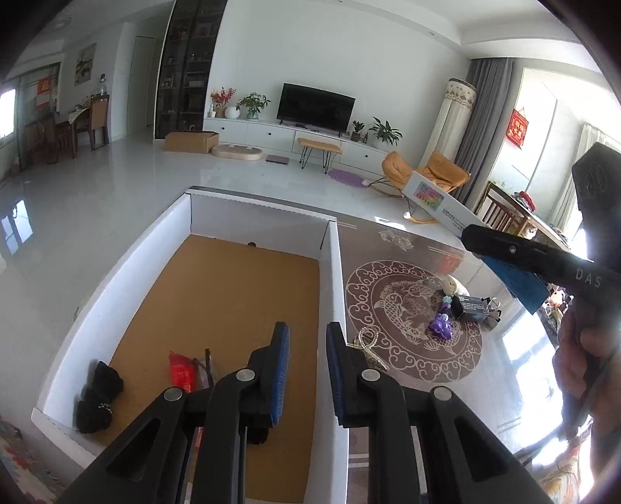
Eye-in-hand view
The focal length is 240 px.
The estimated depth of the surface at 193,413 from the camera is 0.06 m.
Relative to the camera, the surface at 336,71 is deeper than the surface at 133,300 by 1.82 m.
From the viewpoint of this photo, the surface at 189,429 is 0.06 m away.
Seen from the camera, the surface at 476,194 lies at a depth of 2.13 m.
